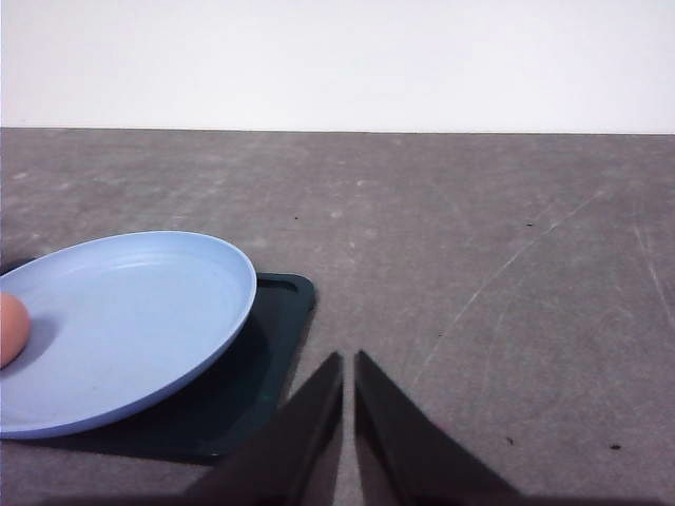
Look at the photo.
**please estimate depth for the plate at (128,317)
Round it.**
It's roughly 33 cm from the lens.

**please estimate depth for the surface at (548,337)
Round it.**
It's roughly 32 cm from the lens.

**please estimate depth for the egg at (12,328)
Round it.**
It's roughly 29 cm from the lens.

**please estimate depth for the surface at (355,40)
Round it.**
It's roughly 66 cm from the lens.

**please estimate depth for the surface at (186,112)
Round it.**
It's roughly 74 cm from the lens.

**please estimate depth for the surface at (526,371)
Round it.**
It's roughly 29 cm from the lens.

